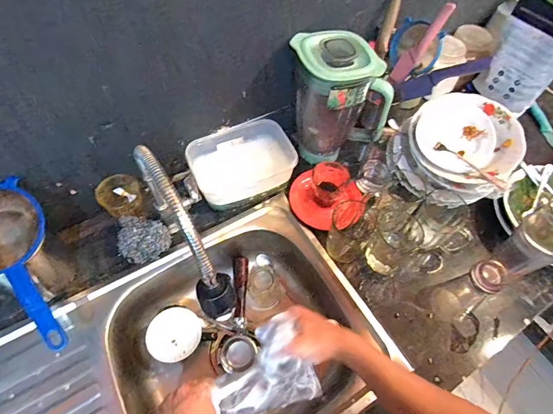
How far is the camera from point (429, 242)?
651 millimetres

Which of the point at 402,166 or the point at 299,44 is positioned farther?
the point at 402,166

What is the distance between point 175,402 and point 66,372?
0.211m

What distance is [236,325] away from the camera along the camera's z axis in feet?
2.335

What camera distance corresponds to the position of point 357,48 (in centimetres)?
60.1

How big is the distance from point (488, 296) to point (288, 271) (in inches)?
15.47

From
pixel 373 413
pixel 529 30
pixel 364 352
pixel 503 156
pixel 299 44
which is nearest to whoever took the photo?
pixel 364 352

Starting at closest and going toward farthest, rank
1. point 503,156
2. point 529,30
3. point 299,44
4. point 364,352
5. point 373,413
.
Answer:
point 364,352
point 373,413
point 299,44
point 503,156
point 529,30

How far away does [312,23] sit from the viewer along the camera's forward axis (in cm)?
63.4

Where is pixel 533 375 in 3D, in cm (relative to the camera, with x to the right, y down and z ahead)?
(104.6, 68.5, 139.5)

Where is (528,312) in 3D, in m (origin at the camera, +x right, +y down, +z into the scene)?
(0.466, 0.195, 0.635)

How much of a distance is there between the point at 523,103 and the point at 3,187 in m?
1.083

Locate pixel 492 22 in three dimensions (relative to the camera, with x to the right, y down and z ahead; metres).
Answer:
(0.572, -0.489, 0.901)

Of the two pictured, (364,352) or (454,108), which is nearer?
(364,352)

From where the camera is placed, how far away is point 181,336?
0.670 metres

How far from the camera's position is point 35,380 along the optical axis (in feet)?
1.839

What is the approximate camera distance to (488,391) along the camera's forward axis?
1.356 metres

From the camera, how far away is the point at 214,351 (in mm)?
685

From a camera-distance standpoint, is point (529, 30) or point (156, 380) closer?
point (156, 380)

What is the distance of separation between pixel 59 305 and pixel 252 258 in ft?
1.190

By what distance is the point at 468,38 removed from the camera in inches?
34.07

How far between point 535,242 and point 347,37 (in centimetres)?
51.4

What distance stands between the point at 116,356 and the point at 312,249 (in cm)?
37.8
